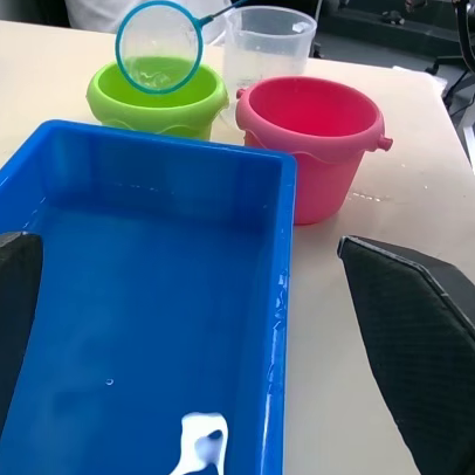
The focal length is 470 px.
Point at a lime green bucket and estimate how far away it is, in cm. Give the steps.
Pixel: (184, 112)
Edge pixels: (87, 87), (225, 105)
Apparent size = sqrt((225 - 87)^2 + (105 - 87)^2) = 139 px
Actual size ≈ 10.8 cm
Distance from the camera = focal length * actual size / apparent size = 470 * 10.8 / 139 = 36.5 cm
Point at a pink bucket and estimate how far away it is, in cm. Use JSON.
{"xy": [318, 121], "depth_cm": 41.2}
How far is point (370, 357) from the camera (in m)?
0.085
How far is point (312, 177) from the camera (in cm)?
33.7
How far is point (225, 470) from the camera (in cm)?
21.8
